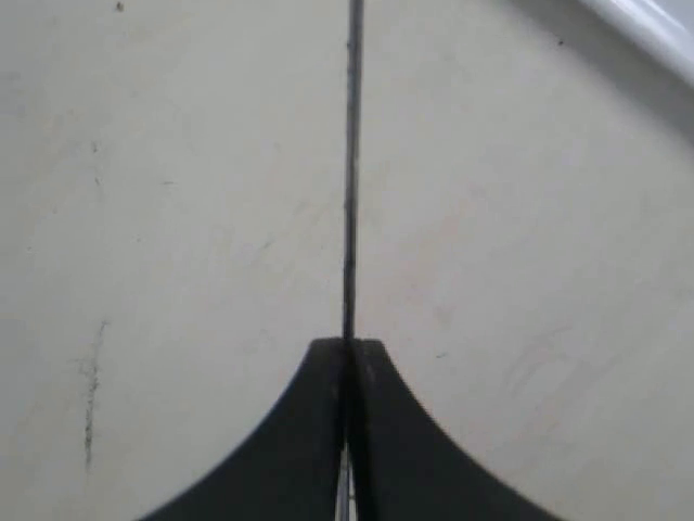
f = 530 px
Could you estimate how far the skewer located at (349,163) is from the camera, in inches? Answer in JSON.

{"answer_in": 8.2}

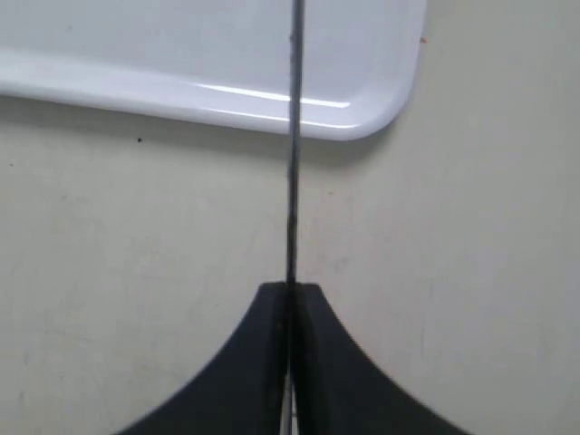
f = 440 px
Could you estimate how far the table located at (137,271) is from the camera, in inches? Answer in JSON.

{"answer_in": 8.4}

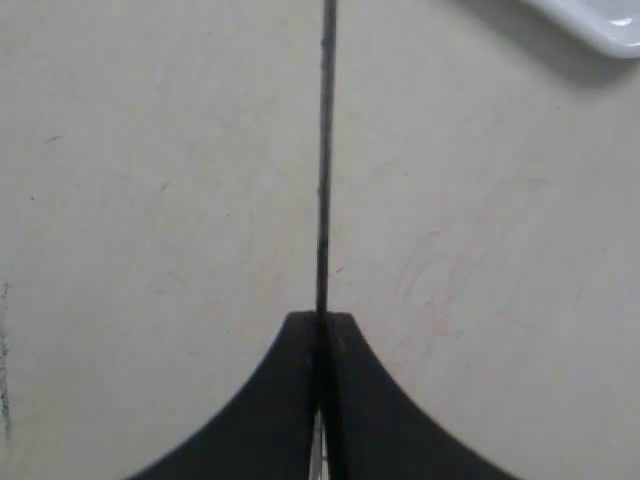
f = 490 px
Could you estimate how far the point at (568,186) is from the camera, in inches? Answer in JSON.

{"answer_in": 9.1}

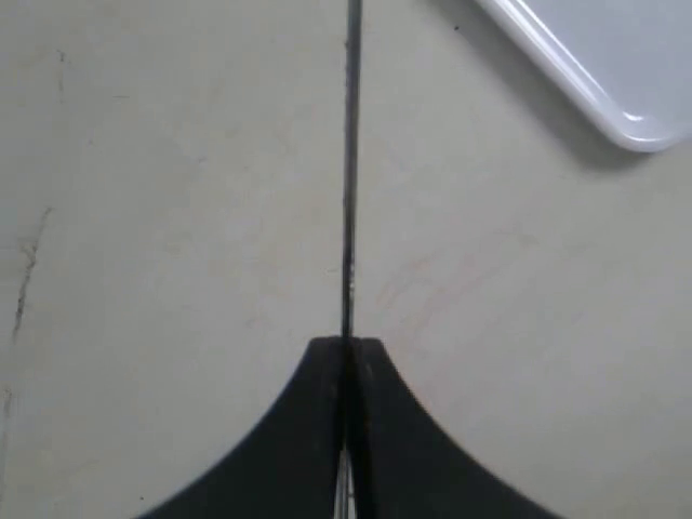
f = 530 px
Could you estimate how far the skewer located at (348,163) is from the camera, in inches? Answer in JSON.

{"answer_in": 10.3}

